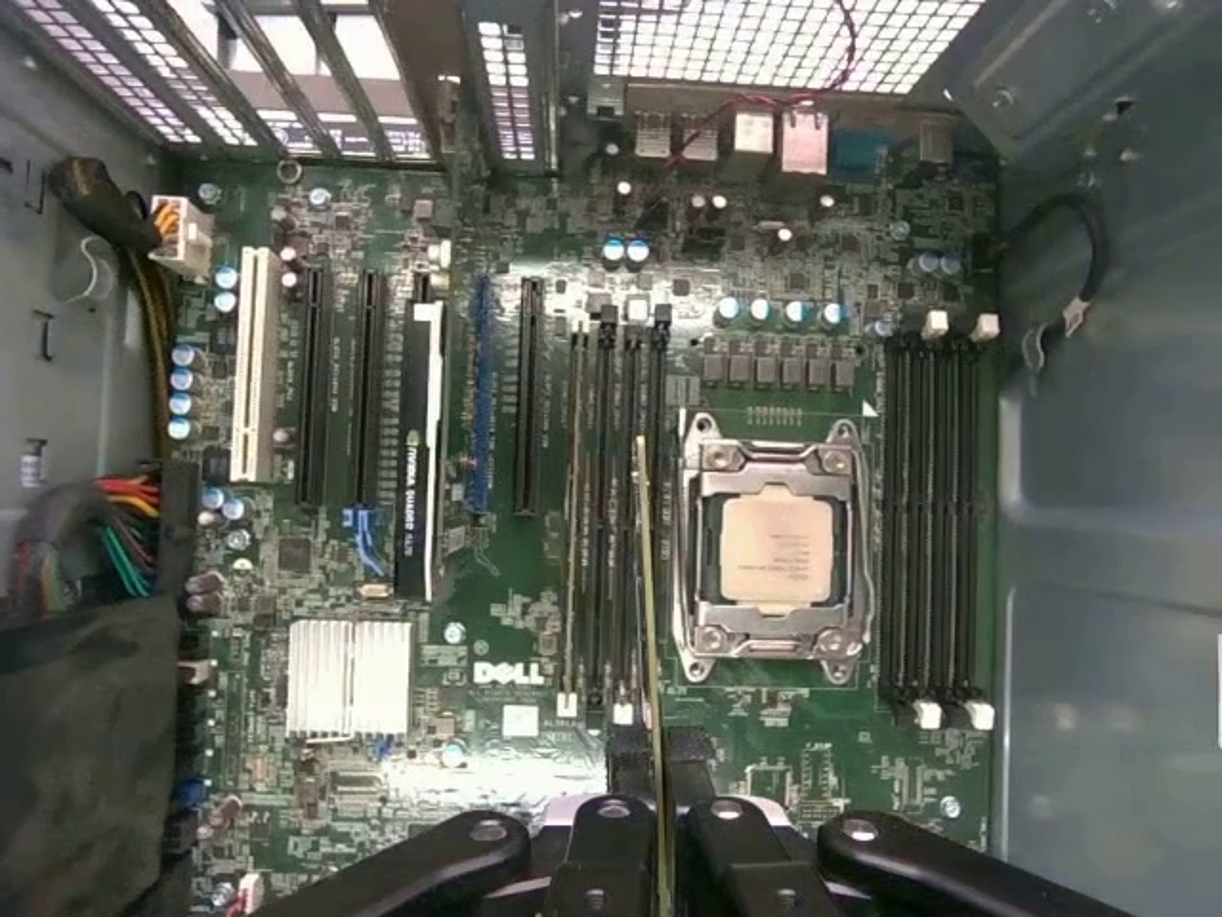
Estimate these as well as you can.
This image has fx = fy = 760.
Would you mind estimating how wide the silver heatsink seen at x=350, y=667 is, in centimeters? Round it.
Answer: Approximately 4 centimeters.
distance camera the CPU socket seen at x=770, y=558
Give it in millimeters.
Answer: Approximately 289 millimeters.
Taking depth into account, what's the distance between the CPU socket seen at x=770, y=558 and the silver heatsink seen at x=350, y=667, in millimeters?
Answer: Approximately 162 millimeters.
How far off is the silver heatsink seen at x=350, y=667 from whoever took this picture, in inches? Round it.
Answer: Approximately 11 inches.
